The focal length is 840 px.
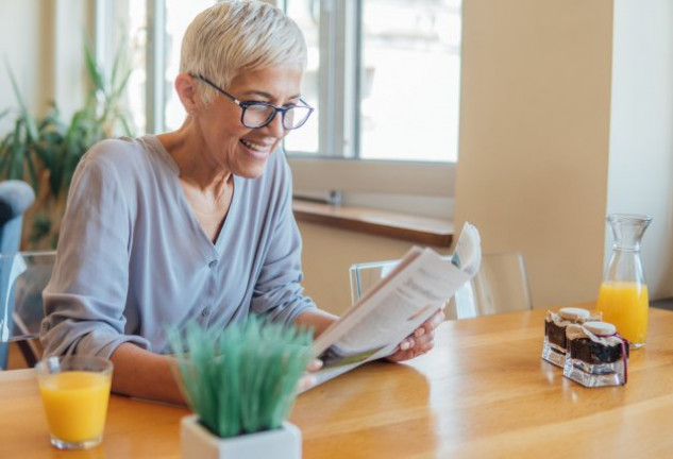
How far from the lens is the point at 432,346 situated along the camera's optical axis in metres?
1.32

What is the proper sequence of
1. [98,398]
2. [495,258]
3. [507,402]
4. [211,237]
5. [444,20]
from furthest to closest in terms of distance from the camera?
[444,20] > [495,258] > [211,237] > [507,402] > [98,398]

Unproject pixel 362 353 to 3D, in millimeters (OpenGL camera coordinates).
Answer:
(35, -169, -1147)

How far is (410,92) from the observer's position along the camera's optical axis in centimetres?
277

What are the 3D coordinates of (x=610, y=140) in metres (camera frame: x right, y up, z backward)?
(0.62, 0.20, -1.92)

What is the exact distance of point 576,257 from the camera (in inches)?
78.8

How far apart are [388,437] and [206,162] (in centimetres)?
65

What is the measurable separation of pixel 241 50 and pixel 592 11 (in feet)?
3.22

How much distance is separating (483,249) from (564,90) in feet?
1.63

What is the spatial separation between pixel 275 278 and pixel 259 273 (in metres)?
0.03

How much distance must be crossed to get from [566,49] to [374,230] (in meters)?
0.86

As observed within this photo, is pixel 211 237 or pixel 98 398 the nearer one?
pixel 98 398

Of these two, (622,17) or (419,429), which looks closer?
(419,429)

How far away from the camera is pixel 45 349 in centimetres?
125

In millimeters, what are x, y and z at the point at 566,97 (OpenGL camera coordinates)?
(546, 314, -2002)

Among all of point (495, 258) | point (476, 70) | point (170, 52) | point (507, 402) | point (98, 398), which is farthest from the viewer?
point (170, 52)

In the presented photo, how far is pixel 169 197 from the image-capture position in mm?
1395

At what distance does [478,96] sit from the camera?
7.34 feet

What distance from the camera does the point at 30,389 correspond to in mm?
1112

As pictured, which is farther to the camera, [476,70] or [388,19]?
[388,19]

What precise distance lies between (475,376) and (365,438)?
12.9 inches

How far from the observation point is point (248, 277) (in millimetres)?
1560

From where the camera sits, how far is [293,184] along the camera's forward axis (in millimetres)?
2986
